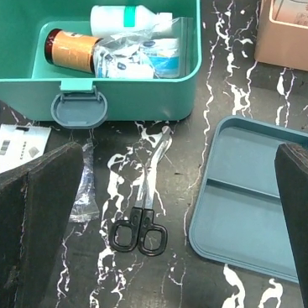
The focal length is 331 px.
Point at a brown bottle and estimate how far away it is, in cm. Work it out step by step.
Pixel: (70, 49)
Opposite edges: (67, 67), (74, 33)
Span in pixels = √((74 - 67)² + (67 - 33)²) = 35 px
True span ≈ 4.2 cm
Depth = focal length · true span / span in pixels = 331 · 4.2 / 35 = 39.7 cm
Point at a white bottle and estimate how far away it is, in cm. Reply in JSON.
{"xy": [129, 19], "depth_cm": 40.1}
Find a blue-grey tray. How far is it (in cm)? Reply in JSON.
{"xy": [250, 225], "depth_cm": 36.6}
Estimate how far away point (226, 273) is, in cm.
34.9
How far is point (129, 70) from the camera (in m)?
0.367
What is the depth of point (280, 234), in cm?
36.3
